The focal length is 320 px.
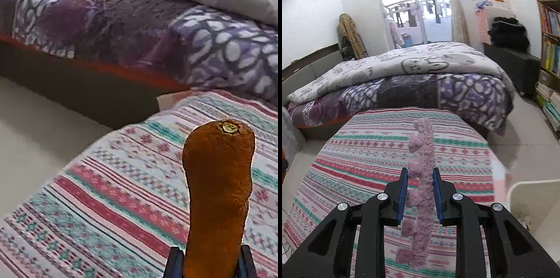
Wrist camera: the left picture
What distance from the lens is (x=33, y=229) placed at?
0.335m

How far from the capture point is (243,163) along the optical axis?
104mm

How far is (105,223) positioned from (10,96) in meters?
0.861

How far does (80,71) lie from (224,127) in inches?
30.90

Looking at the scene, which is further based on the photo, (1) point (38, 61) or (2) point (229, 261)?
(1) point (38, 61)

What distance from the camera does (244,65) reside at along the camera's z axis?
1.758ft

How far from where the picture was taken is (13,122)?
0.942m

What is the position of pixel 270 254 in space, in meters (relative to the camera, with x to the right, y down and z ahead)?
(0.137, 0.121, 0.304)

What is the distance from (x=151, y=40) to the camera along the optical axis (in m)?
0.630

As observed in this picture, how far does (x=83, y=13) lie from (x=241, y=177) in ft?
2.391

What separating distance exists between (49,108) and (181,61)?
1.749 feet

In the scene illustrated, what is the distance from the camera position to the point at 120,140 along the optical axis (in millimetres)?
445

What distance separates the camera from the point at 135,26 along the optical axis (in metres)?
0.657

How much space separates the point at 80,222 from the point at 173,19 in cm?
46.0

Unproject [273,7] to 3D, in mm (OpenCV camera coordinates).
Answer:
(251, -269, 566)

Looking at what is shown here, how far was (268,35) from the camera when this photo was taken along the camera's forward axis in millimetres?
557

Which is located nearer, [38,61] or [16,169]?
[16,169]

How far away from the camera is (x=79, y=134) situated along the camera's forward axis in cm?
89.0

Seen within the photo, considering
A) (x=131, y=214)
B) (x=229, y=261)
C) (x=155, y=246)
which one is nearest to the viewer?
(x=229, y=261)

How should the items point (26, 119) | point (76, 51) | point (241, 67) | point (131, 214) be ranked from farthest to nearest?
point (26, 119)
point (76, 51)
point (241, 67)
point (131, 214)

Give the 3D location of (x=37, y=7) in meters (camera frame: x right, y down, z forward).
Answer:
(-0.301, -0.373, 0.833)

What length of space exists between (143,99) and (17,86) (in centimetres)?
59.5

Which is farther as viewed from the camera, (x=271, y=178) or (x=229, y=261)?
(x=271, y=178)
